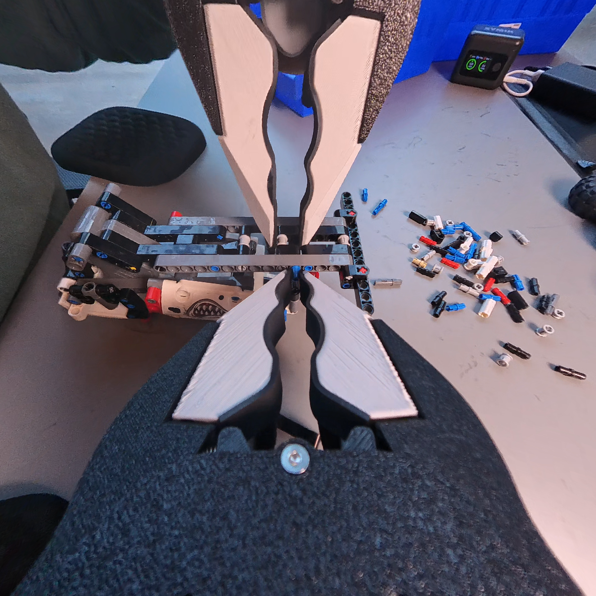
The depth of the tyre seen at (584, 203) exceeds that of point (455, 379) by 6.9 cm.
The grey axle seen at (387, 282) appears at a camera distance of 21.8 cm.
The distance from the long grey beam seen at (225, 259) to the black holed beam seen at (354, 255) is 8.2 cm.
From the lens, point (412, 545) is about 4.1 cm away.
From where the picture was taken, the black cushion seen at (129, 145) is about 30.1 cm away.
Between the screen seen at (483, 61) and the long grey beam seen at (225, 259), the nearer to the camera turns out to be the long grey beam.
